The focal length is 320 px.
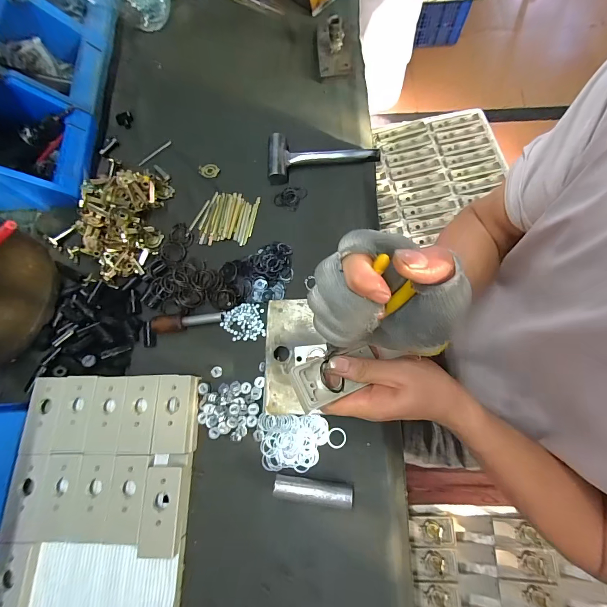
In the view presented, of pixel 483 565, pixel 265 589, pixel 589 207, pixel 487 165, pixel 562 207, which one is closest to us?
pixel 589 207

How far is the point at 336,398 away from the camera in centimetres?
28.9

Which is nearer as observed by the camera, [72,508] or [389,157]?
[72,508]

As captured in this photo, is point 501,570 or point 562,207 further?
point 501,570

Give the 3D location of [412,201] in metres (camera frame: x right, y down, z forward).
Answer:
(0.326, -0.306, 0.910)

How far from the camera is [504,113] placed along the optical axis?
1377 mm

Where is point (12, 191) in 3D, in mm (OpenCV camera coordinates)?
(-430, -168, 495)

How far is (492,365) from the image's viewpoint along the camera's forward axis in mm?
375

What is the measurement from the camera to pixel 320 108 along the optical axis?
536 mm

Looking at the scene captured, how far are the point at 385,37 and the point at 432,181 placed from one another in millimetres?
678

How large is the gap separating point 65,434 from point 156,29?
732 millimetres

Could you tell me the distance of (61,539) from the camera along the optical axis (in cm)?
39.9

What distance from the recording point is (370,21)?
1.068 metres

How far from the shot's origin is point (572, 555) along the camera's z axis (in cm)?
30.3

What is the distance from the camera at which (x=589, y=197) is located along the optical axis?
0.736 feet

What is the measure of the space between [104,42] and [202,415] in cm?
67.3

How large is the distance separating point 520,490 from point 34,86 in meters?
0.817

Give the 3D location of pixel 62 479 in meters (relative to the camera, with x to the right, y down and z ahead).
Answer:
(-0.294, 0.214, 0.414)

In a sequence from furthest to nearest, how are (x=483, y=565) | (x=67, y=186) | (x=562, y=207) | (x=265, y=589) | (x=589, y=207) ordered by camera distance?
(x=483, y=565) > (x=67, y=186) > (x=265, y=589) > (x=562, y=207) > (x=589, y=207)

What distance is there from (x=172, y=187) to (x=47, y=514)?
1.534 ft

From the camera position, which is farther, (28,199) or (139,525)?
(28,199)

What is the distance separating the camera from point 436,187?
91.3cm

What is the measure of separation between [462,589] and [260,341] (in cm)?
57.4
